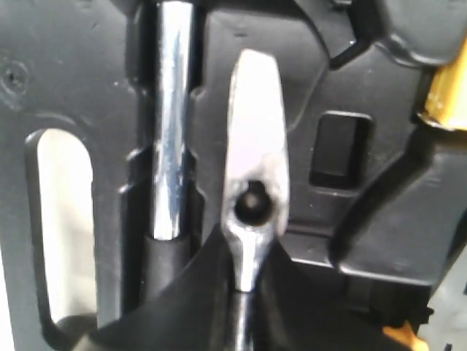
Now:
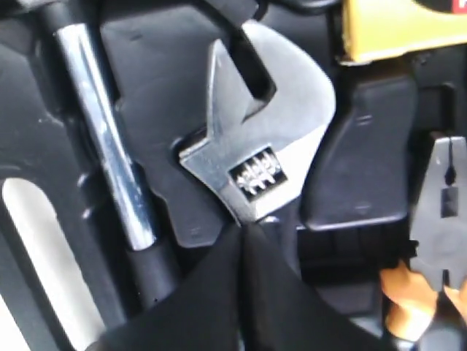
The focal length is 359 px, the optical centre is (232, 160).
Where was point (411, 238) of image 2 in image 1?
[428, 306]
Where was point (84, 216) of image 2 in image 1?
[120, 191]
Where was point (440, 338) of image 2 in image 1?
out of view
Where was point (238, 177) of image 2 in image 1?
moved
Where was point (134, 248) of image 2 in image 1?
[155, 236]
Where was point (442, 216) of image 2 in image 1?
[464, 293]
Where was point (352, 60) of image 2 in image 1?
[437, 121]
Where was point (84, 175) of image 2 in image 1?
[137, 150]
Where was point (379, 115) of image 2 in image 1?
[448, 181]
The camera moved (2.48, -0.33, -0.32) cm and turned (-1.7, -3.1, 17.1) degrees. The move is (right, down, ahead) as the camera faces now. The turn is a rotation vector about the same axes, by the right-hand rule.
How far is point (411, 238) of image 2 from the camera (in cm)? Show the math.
Same point in image 1: (428, 306)
Lens distortion: small
Without the rotation = (428, 306) rotated by (1.7, 3.1, -17.1) degrees = (486, 230)
Shift in x = 486 - 411 = 75 px
Pixels from centre = 486 - 232 = 254 px
Depth = (focal length × move right - pixels from centre × move ahead) / shift = (359 × 2.48 - 254 × (-0.32)) / 75 = (890.32 - (-81.28)) / 75 = 971.6 / 75 = 13.0 cm
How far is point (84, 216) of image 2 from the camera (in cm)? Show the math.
Same point in image 1: (120, 191)
Lens distortion: small
Without the rotation = (120, 191) rotated by (1.7, 3.1, -17.1) degrees = (153, 208)
Shift in x = 153 - 84 = 69 px
Pixels from centre = 153 - 232 = -79 px
Depth = (focal length × move right - pixels from centre × move ahead) / shift = (359 × 2.48 - (-79) × (-0.32)) / 69 = (890.32 - 25.28) / 69 = 865.04 / 69 = 12.5 cm
